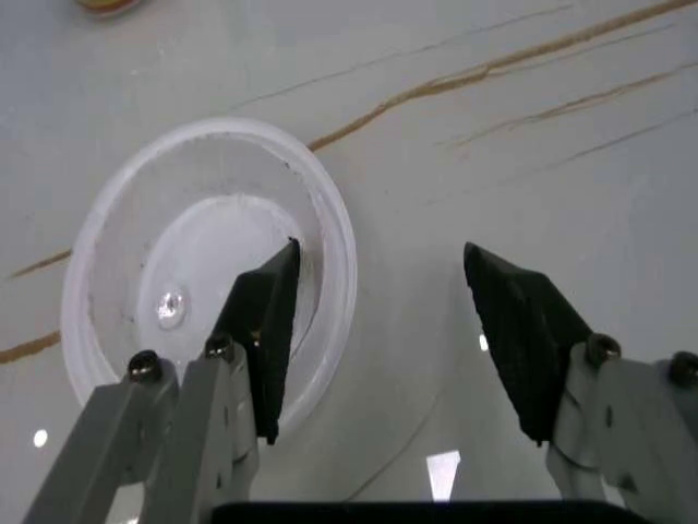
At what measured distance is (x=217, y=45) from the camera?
0.201 m

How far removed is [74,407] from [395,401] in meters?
0.119

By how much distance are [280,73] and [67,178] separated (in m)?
0.113

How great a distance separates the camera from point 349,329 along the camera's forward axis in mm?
133

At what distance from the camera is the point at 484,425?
0.118 metres

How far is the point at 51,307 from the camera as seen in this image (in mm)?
148

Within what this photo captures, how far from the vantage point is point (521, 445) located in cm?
11.6

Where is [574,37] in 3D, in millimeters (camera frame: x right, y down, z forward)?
(117, -86, 180)

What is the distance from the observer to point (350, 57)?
188mm

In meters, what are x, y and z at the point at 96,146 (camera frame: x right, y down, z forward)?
(-0.127, -0.045, 0.180)

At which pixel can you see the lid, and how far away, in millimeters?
[208,257], 155 millimeters

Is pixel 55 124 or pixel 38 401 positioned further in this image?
pixel 55 124

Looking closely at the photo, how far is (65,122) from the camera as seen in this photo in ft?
0.617

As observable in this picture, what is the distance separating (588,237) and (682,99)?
0.251ft

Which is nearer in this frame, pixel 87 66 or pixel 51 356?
pixel 51 356

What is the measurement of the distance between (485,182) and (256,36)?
5.51 inches

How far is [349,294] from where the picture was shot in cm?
13.4

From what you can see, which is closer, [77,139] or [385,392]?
[385,392]
